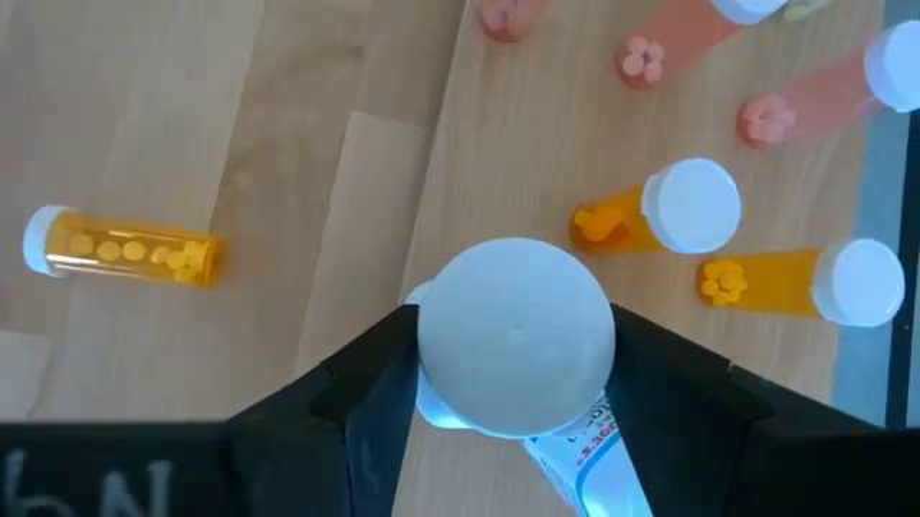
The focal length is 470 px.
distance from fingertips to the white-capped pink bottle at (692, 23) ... 13 centimeters.
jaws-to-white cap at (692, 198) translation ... Right: 5 centimeters / up: 3 centimeters / forward: 3 centimeters.
